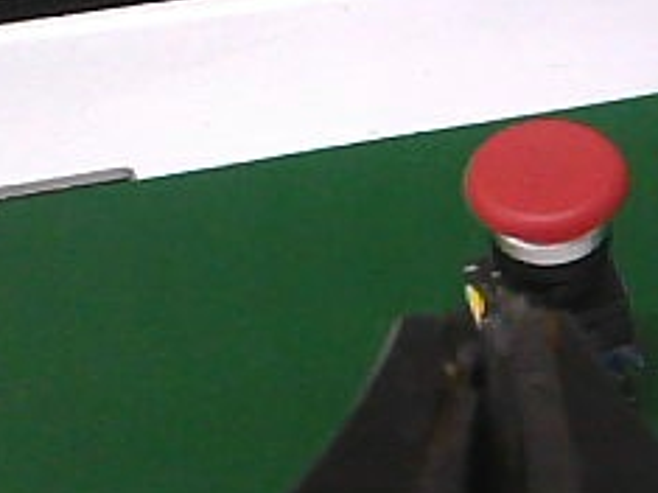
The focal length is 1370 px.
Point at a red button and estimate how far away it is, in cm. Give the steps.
Pixel: (544, 180)
Edge pixels: (466, 180), (628, 180)
Span in the image = 628 - 466 = 162 px
Actual span ≈ 3.9 cm
Distance from the camera = focal length · actual span / span in the image = 1370 · 3.9 / 162 = 33.0 cm
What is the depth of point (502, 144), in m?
0.338
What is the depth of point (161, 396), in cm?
37.2
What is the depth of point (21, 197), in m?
0.437
